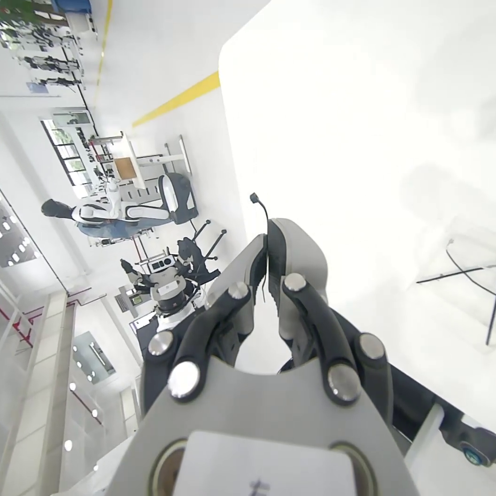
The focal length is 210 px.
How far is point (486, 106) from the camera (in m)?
0.188
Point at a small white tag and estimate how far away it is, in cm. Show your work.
Pixel: (220, 464)
Edges: (182, 463), (351, 463)
Span in the image = 351 - 182 = 169 px
Real span: about 3.5 cm
Distance = focal length * real span / span in the image = 210 * 3.5 / 169 = 4.3 cm
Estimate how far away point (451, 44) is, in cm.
19.1
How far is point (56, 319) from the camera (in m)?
5.243
